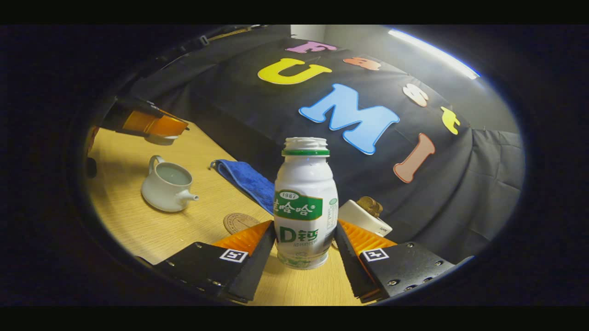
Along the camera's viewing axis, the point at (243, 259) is 2.5 inches out.
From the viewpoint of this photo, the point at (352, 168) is 19.7 inches away.
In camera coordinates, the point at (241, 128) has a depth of 20.8 inches.
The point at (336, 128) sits 18.9 inches from the camera.
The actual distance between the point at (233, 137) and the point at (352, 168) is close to 20.0 inches.
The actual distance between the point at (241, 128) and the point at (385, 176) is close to 25.4 inches.
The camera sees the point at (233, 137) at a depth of 21.2 inches.
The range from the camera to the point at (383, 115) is 17.2 inches.
